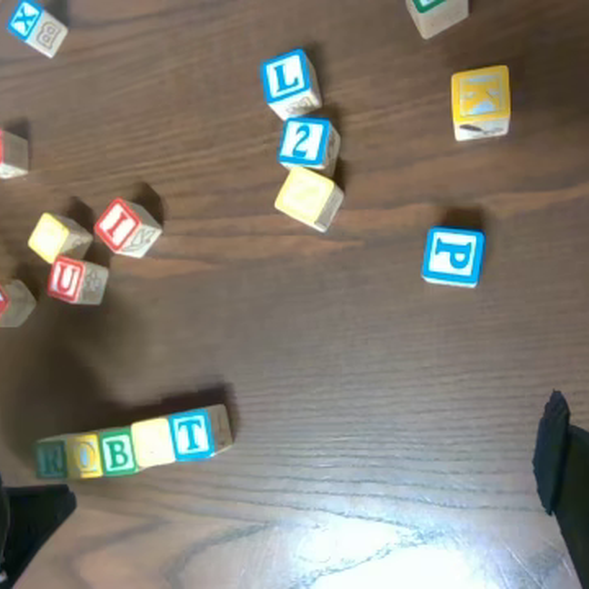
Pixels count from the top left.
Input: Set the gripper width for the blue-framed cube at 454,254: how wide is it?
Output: In reality, the blue-framed cube at 454,254 is 1.2 inches wide.
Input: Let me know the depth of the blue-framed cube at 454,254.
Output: The blue-framed cube at 454,254 sits 11.7 inches from the camera.
